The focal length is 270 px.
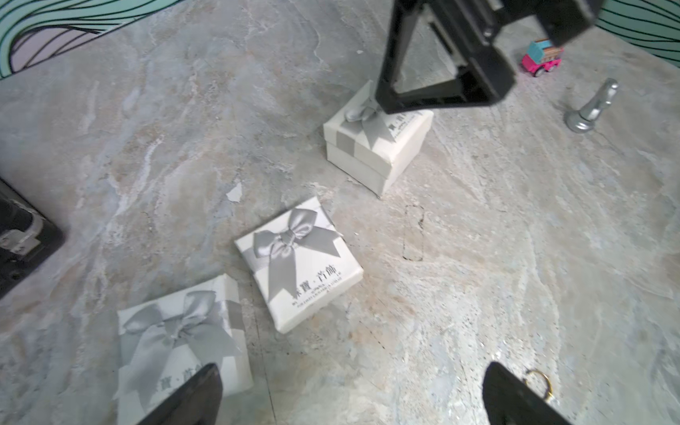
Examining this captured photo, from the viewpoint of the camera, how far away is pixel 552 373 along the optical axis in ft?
0.669

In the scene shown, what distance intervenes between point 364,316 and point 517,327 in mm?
131

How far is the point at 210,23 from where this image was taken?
398mm

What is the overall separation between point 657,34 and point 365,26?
45.5cm

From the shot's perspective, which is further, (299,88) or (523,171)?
(299,88)

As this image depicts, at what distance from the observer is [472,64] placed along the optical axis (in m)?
0.104

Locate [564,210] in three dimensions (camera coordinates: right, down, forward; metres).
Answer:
(0.232, -0.002, 0.267)

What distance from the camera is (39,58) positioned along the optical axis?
15.08 inches

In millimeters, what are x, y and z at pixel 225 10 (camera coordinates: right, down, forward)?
(-167, -278, 411)

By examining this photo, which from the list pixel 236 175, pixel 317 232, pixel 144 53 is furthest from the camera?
pixel 144 53

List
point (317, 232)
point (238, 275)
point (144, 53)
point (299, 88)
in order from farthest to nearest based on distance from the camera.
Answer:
point (144, 53) → point (299, 88) → point (238, 275) → point (317, 232)

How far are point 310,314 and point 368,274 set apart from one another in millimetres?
61

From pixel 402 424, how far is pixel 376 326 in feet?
0.214

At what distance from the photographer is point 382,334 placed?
0.218m

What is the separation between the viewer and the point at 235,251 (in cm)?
24.9

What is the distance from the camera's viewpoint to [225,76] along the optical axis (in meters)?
0.349

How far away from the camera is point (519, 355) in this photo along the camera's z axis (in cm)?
21.0

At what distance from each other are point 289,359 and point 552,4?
0.795 feet

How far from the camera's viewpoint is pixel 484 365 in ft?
0.680

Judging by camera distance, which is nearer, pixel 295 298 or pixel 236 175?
pixel 295 298

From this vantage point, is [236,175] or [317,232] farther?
[236,175]

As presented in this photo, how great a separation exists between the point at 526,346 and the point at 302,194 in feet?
0.770

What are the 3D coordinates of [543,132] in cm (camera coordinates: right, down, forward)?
(24.4, -9.0, 31.2)
